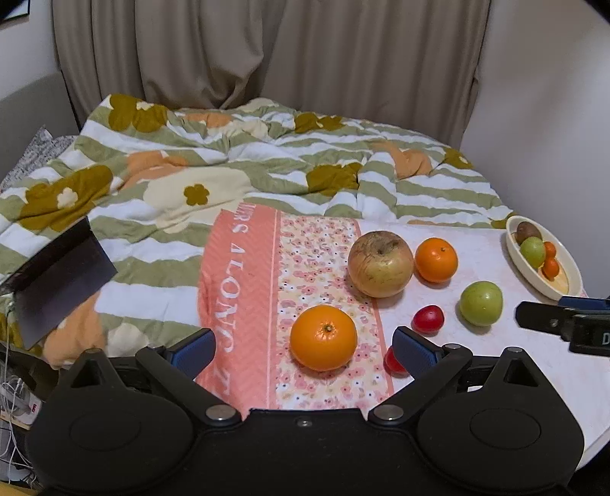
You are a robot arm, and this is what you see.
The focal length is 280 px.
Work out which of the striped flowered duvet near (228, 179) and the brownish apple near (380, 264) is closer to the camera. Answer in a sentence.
Between the striped flowered duvet near (228, 179) and the brownish apple near (380, 264), the one more in the foreground is the brownish apple.
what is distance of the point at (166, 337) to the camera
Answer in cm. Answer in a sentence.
The point at (166, 337) sits 46.6cm from the camera.
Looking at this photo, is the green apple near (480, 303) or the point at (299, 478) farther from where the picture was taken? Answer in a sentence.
Between the green apple near (480, 303) and the point at (299, 478), the one lying at greater depth is the green apple near (480, 303).
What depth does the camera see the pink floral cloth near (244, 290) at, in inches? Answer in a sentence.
Measured from the camera, the pink floral cloth near (244, 290) is 11.6in away.
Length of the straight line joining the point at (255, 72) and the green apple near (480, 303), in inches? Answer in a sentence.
Measured point to point, the point at (255, 72) and the green apple near (480, 303) are 52.0in apart.
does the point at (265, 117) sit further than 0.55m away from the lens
Yes
